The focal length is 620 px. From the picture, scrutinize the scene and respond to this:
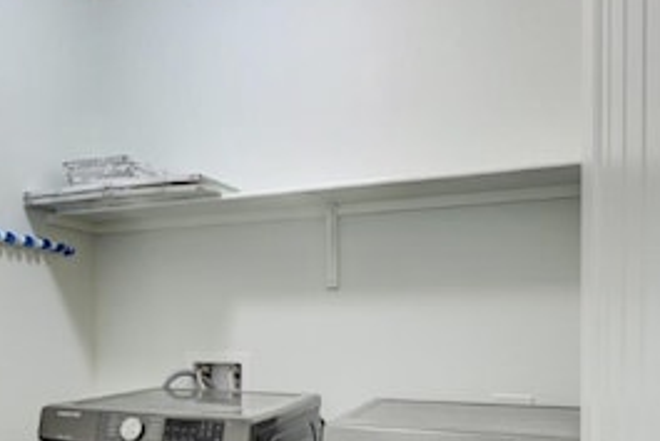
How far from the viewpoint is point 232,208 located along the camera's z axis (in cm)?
237

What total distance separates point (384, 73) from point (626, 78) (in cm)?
168

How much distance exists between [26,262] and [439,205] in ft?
4.97

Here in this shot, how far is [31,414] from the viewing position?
6.88ft

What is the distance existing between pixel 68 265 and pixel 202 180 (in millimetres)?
815

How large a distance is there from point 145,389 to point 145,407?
2.12 feet

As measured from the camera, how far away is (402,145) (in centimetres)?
235

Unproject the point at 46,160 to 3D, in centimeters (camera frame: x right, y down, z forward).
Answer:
(-113, -23, 235)

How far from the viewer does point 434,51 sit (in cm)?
238

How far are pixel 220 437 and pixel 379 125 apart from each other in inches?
52.1

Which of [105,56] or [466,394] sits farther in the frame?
[105,56]

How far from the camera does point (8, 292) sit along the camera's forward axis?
81.4 inches

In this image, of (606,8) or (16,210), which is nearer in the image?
(606,8)

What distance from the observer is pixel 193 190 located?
6.85 feet

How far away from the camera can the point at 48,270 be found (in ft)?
7.52

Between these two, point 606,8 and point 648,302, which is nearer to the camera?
point 648,302

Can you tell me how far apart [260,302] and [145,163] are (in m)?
0.78

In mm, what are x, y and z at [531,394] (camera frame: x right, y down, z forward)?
(635, 584, 2080)

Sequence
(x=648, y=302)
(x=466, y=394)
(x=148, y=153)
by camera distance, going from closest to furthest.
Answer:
(x=648, y=302) → (x=466, y=394) → (x=148, y=153)

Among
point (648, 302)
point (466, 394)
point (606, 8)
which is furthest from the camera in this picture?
point (466, 394)

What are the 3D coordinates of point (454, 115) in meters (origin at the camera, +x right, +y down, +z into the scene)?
(0.39, -0.33, 2.33)

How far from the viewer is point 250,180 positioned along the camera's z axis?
96.8 inches

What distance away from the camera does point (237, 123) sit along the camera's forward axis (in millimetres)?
2517
